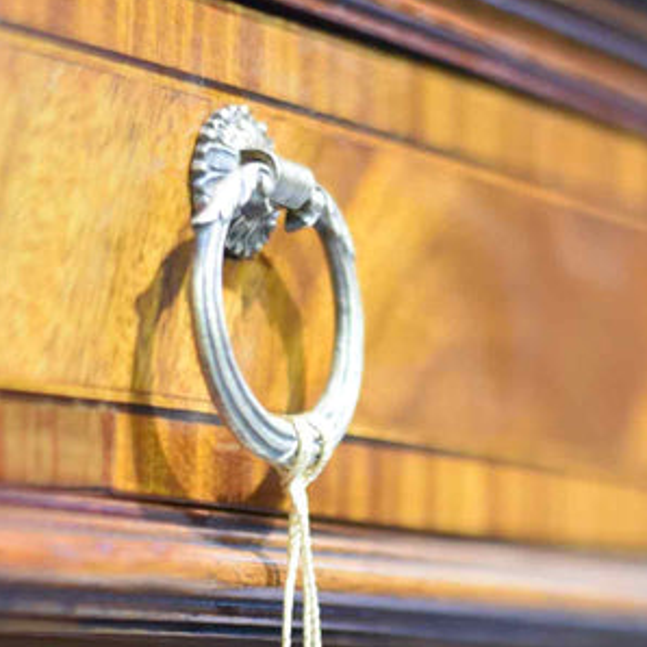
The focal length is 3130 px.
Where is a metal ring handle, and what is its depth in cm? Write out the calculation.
Pixel: (239, 233)
Opposite edges: (231, 103), (309, 476)
Apparent span = √((309 − 231)² + (476 − 103)²) = 381 px
Actual span ≈ 5.3 cm
Distance from the camera = focal length × actual span ÷ apparent span = 3130 × 5.3 ÷ 381 = 43.5 cm
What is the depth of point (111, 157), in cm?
42.4
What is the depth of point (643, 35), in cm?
51.8
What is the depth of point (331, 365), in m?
0.470
